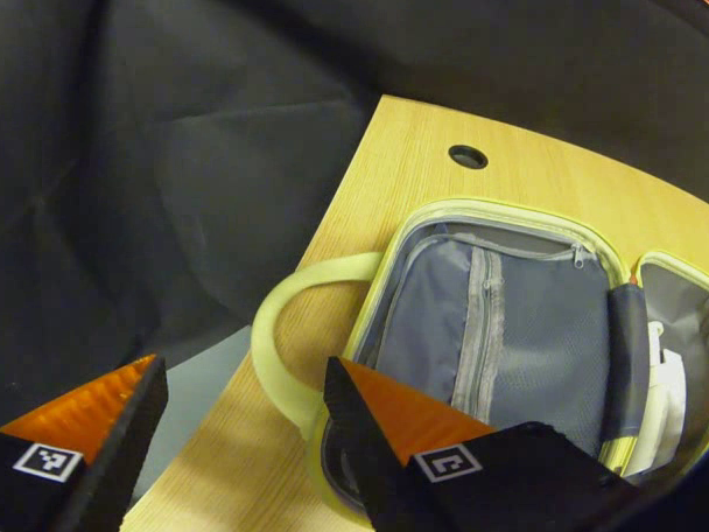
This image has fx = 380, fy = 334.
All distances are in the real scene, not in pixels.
Based on this photo, what's the distance between the spot at column 225, row 103 and the spot at column 169, row 228? Reply in plain English. approx 29.5cm
Can you see whether the spot at column 482, row 63 or the spot at column 225, row 103 is farther from the camera? Reply in plain English. The spot at column 225, row 103, I'd say.
Quick one: depth of the spot at column 142, row 210? Reply in plain English. 58.5cm, roughly.
Compared with the spot at column 519, row 123, is the spot at column 209, row 228 closer to the camera? (Y/N) N
From the spot at column 519, row 123, how far is the spot at column 209, row 228? Reply in plain English. That's roughly 62.2cm.
What depth would a depth sensor at the camera report for the spot at column 149, row 239? Reply in plain English. I'd estimate 63.5cm.
More than 30cm between the camera and the spot at column 169, row 228? (Y/N) Y
